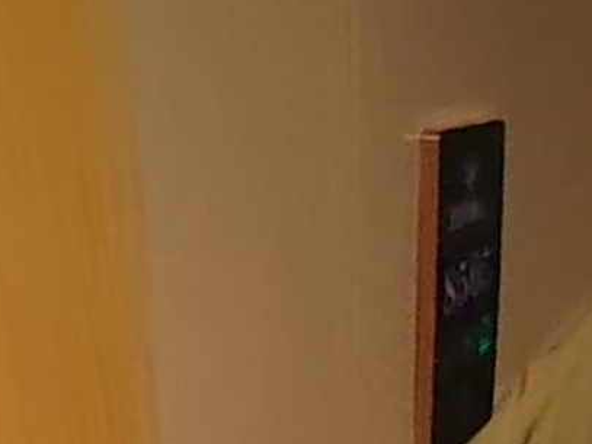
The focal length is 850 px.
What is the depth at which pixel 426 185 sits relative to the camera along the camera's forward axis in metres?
0.527

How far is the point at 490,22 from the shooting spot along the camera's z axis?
138.5 centimetres

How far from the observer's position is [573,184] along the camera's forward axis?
1276 millimetres

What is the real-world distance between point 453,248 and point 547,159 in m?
0.824

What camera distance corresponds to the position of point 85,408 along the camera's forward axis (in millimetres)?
286

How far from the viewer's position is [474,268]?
588mm

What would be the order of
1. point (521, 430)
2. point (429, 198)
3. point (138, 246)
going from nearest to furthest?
point (138, 246), point (429, 198), point (521, 430)

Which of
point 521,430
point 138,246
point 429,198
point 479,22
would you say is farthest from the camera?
point 479,22

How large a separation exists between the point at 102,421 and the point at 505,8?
47.13 inches

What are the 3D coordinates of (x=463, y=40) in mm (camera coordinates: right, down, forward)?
(275, -298, 1436)

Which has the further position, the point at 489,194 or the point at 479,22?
the point at 479,22

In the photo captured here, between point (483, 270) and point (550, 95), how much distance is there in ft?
2.470

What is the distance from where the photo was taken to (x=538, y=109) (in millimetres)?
1313

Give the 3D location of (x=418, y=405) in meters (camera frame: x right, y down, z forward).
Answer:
(0.080, 0.120, 0.553)

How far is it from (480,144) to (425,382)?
16.2 cm

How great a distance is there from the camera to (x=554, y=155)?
1292 millimetres

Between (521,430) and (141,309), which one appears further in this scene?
(521,430)

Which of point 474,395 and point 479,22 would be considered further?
point 479,22

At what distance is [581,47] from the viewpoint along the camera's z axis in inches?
48.17

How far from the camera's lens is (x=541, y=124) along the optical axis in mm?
1310

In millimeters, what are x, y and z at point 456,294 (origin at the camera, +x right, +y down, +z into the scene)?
(106, 48, 564)

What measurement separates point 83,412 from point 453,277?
0.326 m

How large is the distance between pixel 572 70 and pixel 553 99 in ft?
0.166
